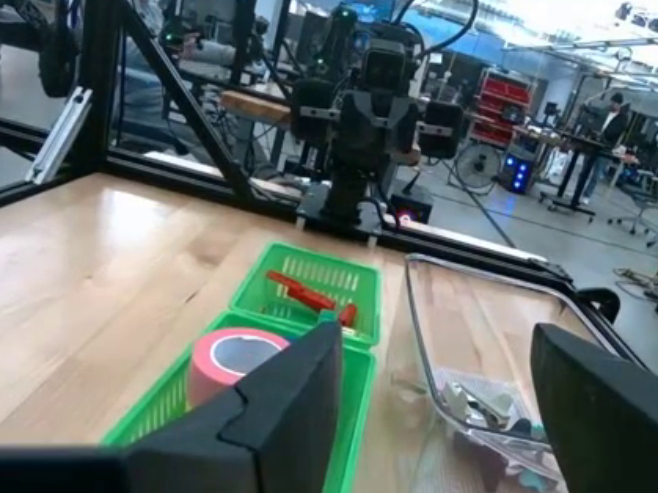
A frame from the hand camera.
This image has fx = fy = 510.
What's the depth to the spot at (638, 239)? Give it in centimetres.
474.3cm
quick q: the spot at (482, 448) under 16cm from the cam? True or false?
False
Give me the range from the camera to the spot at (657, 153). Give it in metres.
4.590m
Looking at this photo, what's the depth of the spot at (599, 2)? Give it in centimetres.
458.0cm
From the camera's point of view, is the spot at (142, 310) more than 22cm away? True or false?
True
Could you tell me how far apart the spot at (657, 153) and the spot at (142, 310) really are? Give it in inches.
213.1in
